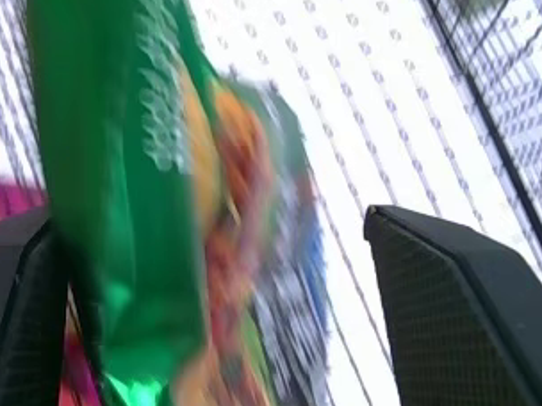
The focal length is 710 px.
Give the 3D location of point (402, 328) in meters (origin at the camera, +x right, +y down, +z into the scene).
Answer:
(0.017, 0.016, 0.097)

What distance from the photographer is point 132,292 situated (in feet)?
0.258

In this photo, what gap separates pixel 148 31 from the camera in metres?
0.076

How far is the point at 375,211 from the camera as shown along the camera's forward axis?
0.359 feet

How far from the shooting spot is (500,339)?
0.240 ft

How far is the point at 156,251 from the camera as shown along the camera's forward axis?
78 millimetres

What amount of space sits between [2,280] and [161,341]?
0.019 meters

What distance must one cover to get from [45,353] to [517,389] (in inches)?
1.89

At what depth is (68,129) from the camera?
78mm

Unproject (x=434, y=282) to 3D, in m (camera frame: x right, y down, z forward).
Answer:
(0.018, 0.009, 0.085)

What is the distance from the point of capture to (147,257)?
7.8 cm

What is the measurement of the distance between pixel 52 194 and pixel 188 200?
0.017m

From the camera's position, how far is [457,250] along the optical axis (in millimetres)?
84

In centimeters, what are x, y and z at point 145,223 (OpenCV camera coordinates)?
(-1.4, 0.2, 7.8)

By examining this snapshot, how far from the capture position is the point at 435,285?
0.279 feet
